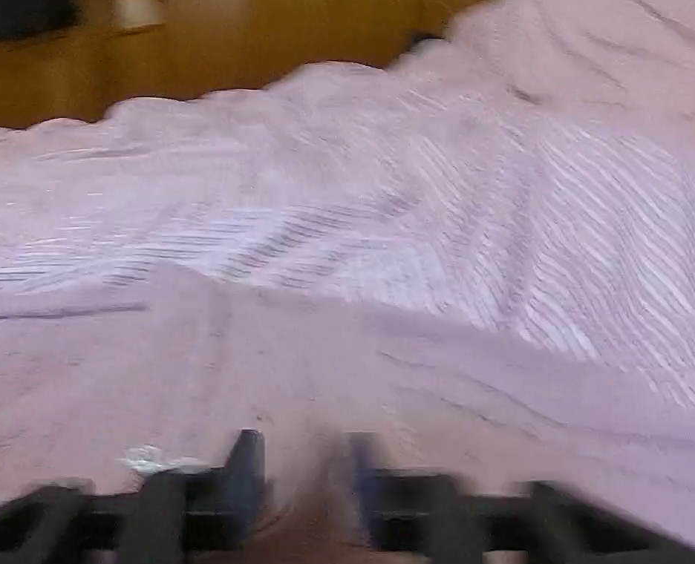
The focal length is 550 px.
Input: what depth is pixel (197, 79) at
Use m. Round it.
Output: ~2.9 metres
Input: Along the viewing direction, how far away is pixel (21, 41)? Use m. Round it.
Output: ~3.1 metres
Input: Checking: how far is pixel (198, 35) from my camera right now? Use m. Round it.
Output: ~2.9 metres
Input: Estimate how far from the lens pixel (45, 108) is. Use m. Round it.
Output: ~3.3 metres
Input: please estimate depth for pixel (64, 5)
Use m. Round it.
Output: ~3.0 metres
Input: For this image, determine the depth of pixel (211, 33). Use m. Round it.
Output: ~2.9 metres
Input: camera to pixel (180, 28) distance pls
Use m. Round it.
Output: ~2.8 metres
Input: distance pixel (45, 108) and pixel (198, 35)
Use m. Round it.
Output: ~1.3 metres
